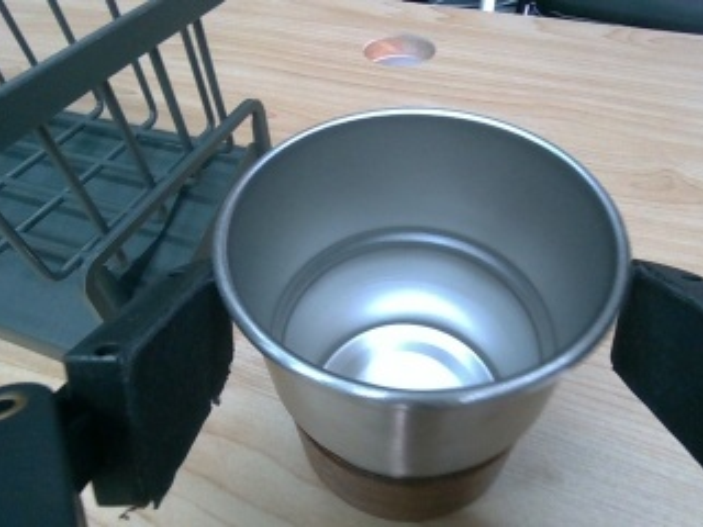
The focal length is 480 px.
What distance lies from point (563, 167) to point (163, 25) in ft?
0.34

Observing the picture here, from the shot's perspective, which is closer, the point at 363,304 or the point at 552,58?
the point at 363,304

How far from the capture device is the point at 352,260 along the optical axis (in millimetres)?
131

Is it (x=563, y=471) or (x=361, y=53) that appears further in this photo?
(x=361, y=53)

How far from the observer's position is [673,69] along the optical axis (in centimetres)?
29.0

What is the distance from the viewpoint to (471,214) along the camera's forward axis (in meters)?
0.12

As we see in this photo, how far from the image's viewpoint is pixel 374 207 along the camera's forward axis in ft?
0.41

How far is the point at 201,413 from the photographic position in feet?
0.26

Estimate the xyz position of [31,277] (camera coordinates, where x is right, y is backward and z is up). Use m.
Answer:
(-0.114, -0.175, -0.005)

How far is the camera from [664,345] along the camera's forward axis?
0.243 ft

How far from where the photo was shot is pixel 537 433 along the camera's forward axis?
0.15 meters

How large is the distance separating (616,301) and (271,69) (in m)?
0.29

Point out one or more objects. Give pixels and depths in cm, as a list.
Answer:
- cup (420,297): 13.9 cm

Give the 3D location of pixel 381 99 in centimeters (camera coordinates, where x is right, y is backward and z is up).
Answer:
(1.8, -28.3, 9.7)

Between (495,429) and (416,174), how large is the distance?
65 millimetres

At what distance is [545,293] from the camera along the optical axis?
0.11 metres

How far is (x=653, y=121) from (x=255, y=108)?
21.7cm

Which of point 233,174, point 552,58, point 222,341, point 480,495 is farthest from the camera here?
point 552,58
